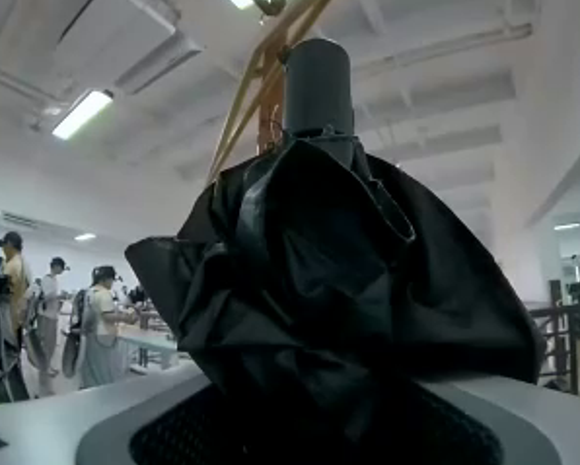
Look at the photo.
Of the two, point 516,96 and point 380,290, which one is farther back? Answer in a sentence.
Of point 516,96 and point 380,290, the one sitting further away is point 516,96.
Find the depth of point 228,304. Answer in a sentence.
In camera coordinates, point 228,304 has a depth of 0.08 m.
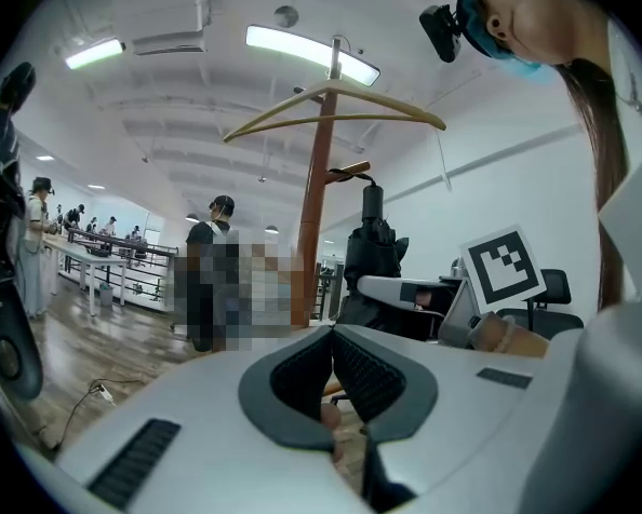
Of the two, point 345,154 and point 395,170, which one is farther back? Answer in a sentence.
Of point 345,154 and point 395,170, the one sitting further away is point 345,154.
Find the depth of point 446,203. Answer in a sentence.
In camera coordinates, point 446,203 has a depth of 1.22 m.
